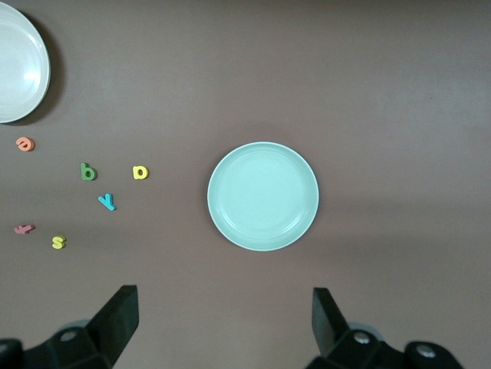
Width of the green plate at <263, 190> greater than 10 cm?
A. No B. Yes

B. Yes

